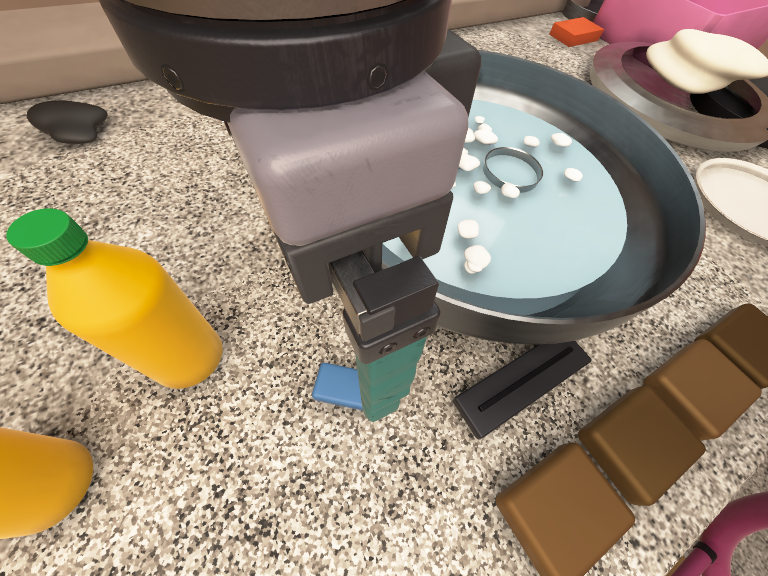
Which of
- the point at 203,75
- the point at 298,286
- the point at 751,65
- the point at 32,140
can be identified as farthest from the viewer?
the point at 751,65

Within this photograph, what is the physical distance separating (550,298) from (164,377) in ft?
1.879

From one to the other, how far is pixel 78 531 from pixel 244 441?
0.179m

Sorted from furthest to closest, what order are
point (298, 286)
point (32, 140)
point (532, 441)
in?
point (32, 140)
point (532, 441)
point (298, 286)

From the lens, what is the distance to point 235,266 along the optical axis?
0.551 meters

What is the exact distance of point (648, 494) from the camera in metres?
0.397

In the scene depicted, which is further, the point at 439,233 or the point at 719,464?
the point at 719,464

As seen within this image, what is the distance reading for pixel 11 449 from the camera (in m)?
0.296

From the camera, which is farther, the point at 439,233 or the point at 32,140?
the point at 32,140

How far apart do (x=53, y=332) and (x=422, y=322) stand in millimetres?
612

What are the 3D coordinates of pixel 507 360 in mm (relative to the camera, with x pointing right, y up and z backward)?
(189, -111, -511)

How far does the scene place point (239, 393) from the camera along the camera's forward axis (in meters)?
0.449

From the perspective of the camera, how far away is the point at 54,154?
642 mm

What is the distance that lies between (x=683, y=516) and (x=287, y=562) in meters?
0.488

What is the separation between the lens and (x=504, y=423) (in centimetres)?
46.2

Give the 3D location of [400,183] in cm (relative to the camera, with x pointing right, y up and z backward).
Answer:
(0.3, 1.9, -6.2)

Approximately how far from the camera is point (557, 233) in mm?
543

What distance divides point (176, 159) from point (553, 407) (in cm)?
80.5

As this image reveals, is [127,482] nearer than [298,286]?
No

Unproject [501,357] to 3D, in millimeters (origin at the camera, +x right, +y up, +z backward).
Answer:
(180, -107, -513)

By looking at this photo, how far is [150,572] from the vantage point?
349 millimetres

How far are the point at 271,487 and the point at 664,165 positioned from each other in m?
0.803

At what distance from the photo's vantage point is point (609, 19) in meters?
1.128
